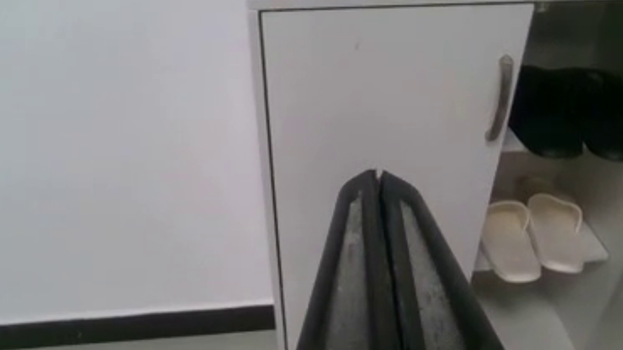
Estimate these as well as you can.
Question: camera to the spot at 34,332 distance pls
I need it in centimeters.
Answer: 99.1 centimetres

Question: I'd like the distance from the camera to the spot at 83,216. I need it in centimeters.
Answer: 86.3 centimetres

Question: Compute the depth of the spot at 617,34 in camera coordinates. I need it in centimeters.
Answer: 71.6 centimetres

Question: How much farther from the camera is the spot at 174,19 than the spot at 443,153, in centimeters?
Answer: 16.7 centimetres

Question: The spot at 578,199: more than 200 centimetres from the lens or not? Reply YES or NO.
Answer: NO

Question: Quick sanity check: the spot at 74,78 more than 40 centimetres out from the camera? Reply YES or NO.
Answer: YES

